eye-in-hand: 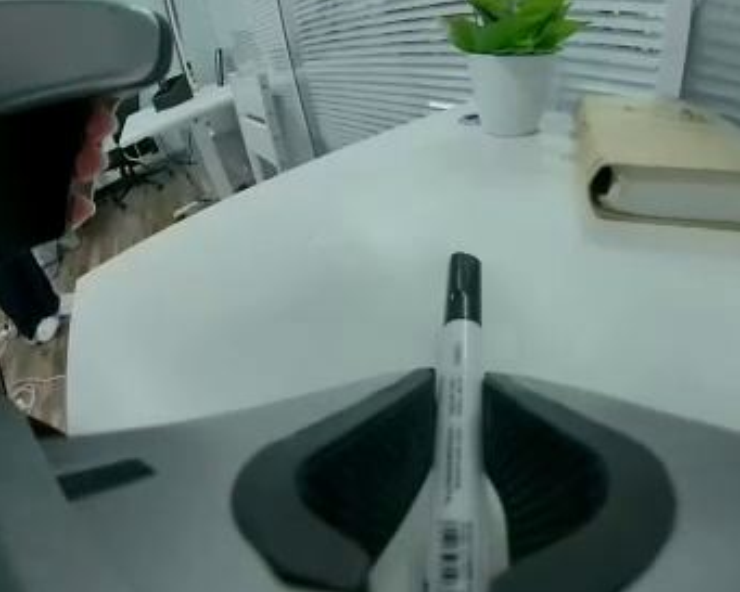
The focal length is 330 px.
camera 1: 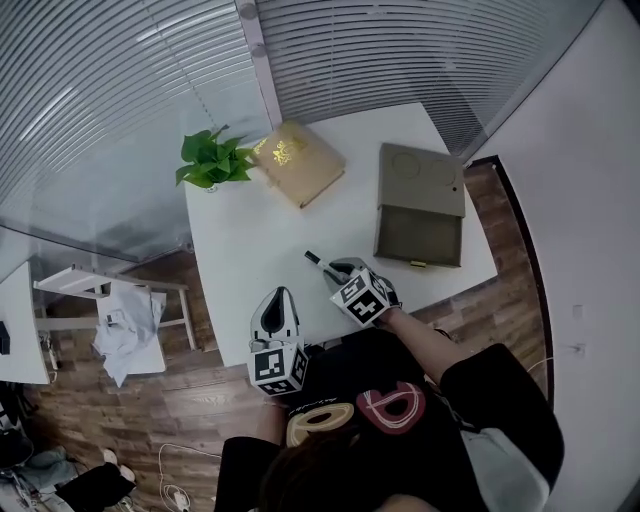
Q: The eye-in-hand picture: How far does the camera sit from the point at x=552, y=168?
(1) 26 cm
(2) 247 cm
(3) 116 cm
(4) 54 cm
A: 1
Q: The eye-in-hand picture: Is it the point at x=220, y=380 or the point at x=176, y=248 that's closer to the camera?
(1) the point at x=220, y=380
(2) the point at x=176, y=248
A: 1
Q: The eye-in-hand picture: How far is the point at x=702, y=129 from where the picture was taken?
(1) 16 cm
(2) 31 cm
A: 1
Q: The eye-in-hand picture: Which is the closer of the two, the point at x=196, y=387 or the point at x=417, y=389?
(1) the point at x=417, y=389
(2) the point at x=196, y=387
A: 1
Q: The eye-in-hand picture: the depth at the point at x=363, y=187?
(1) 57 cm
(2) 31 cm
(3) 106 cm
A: 2
